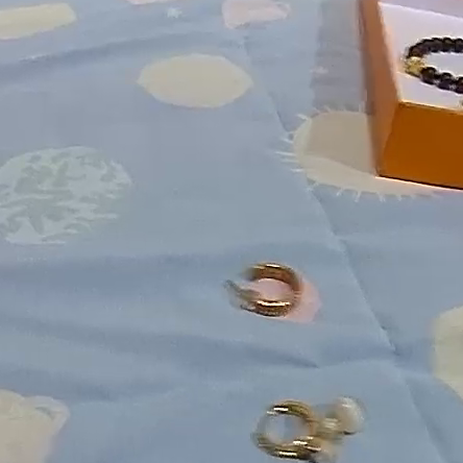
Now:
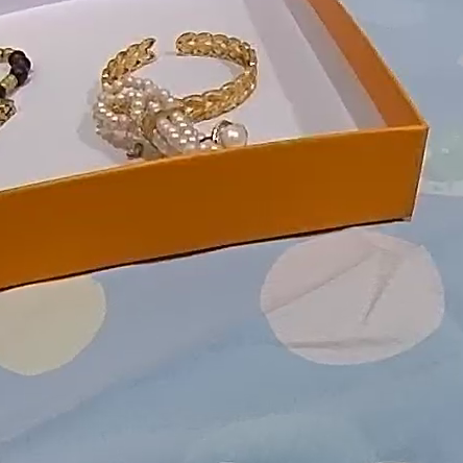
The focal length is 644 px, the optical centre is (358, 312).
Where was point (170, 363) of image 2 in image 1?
out of view
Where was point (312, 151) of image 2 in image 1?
out of view
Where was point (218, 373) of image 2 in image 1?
out of view
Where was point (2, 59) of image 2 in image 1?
out of view
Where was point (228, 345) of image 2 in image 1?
out of view
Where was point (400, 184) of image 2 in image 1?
out of view
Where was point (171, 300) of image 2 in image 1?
out of view
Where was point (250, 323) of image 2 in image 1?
out of view
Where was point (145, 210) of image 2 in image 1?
out of view
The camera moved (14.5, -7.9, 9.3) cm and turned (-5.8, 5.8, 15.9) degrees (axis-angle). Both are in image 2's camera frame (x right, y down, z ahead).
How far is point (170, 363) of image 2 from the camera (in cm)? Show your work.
Match in image 1: out of view, so can't triangulate
Depth by eye: about 14.4 cm
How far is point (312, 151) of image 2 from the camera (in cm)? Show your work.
Match in image 1: out of view, so can't triangulate
Depth by eye: about 15.4 cm
